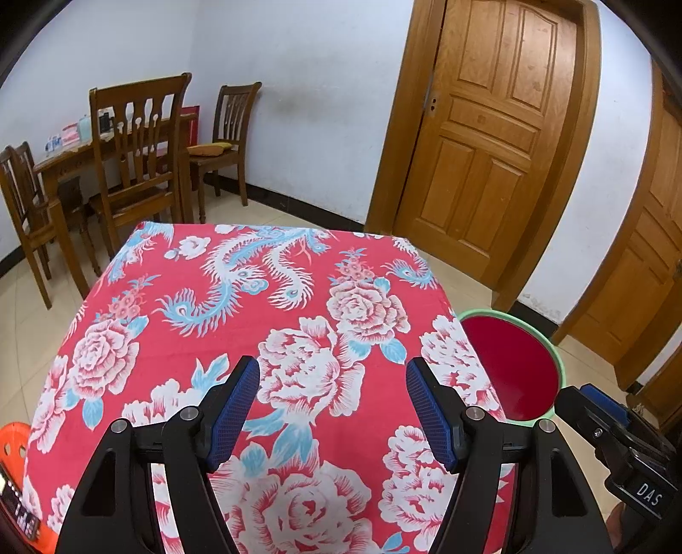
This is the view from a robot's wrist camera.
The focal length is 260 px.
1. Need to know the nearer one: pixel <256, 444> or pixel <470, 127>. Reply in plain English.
It looks like pixel <256, 444> is nearer.
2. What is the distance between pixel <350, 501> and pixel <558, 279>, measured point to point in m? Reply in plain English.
Just about 1.477 m.
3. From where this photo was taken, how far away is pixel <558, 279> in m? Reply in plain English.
Its depth is about 1.027 m.
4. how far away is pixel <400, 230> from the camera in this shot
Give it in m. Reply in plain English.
I'd estimate 1.693 m.
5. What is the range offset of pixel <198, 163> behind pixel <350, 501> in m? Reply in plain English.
Close to 1.106 m.
